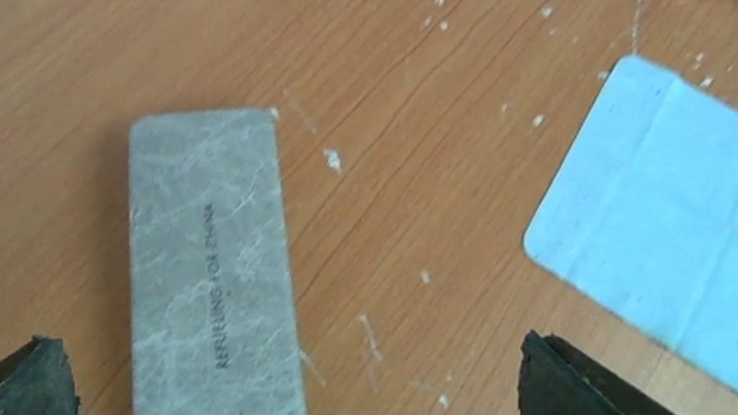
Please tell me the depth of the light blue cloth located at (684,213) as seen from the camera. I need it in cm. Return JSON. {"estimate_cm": 32.5}
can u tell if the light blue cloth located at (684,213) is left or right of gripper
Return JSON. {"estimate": "right"}
